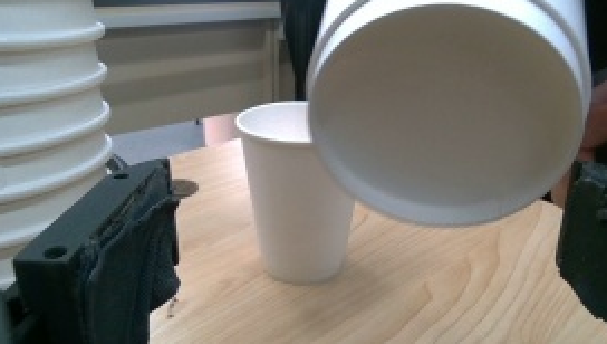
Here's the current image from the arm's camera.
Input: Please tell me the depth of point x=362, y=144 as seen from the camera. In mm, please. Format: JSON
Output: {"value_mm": 111}
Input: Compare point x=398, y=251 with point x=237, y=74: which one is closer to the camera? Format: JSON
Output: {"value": "point x=398, y=251"}
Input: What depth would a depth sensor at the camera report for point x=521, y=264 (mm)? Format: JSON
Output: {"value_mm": 359}
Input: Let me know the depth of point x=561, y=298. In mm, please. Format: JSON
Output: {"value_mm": 320}
